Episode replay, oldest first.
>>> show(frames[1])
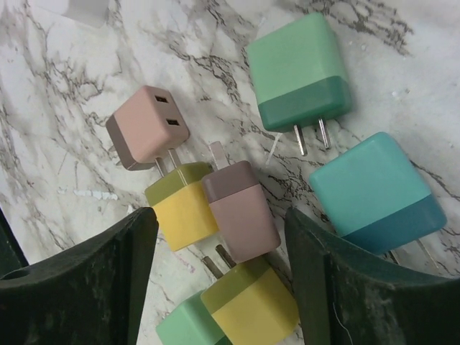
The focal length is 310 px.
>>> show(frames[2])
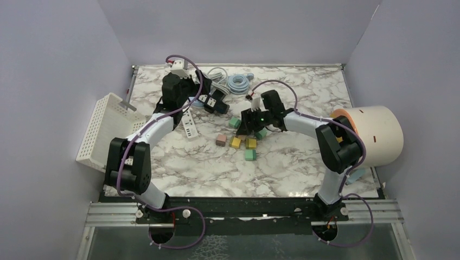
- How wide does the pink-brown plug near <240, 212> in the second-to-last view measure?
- 1.2 inches
